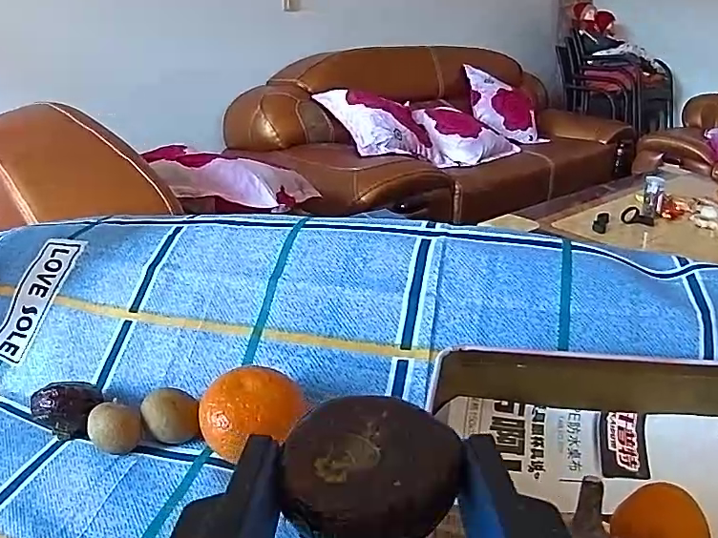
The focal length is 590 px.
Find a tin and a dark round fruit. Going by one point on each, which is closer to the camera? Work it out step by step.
Tin: at (645, 377), depth ≈ 24.2 cm
Dark round fruit: at (370, 486), depth ≈ 10.3 cm
Compare the depths: 10.3 < 24.2
Closer to the camera: dark round fruit
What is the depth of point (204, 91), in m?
2.374
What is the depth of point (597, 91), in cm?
345.4
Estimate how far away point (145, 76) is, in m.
2.170
